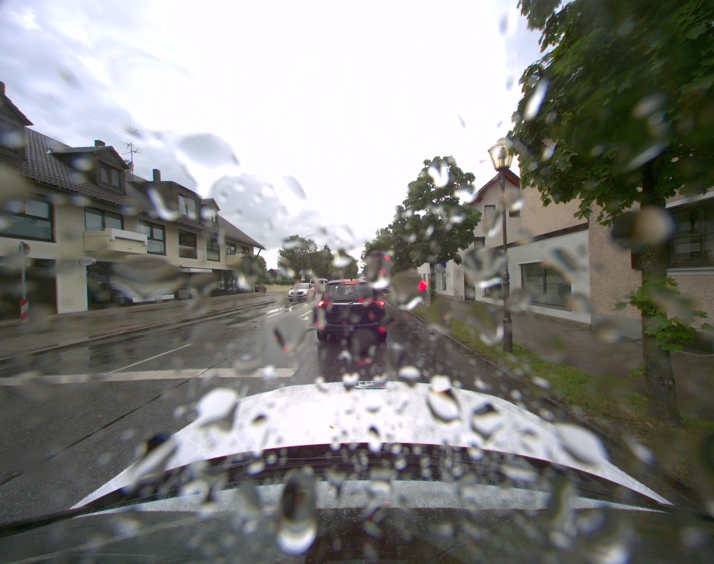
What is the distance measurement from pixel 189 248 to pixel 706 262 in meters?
28.3

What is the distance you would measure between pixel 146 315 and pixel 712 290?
19692 millimetres

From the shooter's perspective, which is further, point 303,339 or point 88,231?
point 88,231

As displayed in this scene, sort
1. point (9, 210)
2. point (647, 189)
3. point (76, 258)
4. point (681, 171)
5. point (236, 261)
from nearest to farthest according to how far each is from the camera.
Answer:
1. point (681, 171)
2. point (647, 189)
3. point (9, 210)
4. point (76, 258)
5. point (236, 261)

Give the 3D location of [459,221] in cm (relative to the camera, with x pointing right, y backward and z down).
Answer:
(388, -1066, -230)

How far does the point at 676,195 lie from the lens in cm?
230

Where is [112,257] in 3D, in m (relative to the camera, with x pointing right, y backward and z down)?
(-14.46, -15.47, -1.31)

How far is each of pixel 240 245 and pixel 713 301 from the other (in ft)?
109

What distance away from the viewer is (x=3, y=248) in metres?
10.9

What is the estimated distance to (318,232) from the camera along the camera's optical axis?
4860 centimetres

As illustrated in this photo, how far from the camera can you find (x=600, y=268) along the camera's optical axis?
7.04 m

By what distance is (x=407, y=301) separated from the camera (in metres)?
20.0

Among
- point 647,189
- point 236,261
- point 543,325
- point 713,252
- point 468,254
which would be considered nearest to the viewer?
point 647,189

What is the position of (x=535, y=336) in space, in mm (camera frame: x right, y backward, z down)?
(4461, -6882, 1420)

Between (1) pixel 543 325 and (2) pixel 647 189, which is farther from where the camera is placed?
(1) pixel 543 325

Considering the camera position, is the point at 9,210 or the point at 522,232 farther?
the point at 522,232

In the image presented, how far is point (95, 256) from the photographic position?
1448cm

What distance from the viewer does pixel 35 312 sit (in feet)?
29.6

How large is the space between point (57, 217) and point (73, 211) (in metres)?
0.81

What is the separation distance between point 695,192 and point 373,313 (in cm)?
512

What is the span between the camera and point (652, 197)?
8.01ft

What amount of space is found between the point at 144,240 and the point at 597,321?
21.6m

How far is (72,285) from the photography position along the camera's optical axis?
13387mm
